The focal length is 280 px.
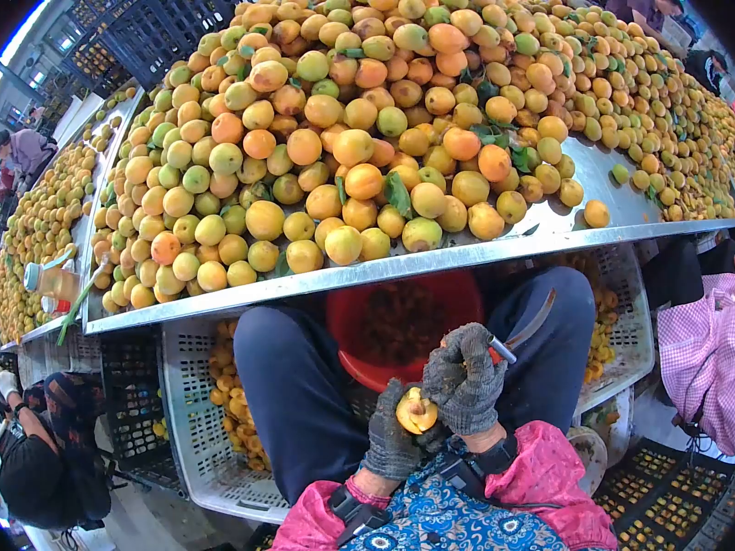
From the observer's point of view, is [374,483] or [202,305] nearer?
[374,483]

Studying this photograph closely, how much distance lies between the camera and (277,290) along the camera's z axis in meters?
0.343

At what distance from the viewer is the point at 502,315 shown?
1.268 feet

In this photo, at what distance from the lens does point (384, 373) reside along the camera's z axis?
0.579m

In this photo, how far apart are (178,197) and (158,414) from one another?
0.899 m

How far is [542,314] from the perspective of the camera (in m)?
0.211

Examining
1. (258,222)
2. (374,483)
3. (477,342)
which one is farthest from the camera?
(258,222)

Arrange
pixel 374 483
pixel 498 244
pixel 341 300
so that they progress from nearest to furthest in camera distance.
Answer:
pixel 374 483, pixel 498 244, pixel 341 300

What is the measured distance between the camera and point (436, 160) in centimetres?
38.3

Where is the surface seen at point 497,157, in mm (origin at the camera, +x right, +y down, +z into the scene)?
(176, -162, 331)

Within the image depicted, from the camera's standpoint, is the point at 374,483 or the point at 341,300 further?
the point at 341,300

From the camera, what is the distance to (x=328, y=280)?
0.341 m

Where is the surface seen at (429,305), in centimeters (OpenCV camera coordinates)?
(17.0, 8.2, 76.1)

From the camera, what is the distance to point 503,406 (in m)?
0.317

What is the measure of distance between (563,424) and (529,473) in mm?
100

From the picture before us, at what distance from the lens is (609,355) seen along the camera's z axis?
1.828 feet

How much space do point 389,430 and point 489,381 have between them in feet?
0.417

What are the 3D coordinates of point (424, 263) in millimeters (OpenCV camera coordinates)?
(69, -14, 334)

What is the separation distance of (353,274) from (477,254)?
0.509ft

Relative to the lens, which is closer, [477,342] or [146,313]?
[477,342]

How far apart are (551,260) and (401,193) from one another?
0.515 meters

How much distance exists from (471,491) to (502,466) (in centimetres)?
5.9

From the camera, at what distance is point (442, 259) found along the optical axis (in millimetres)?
334
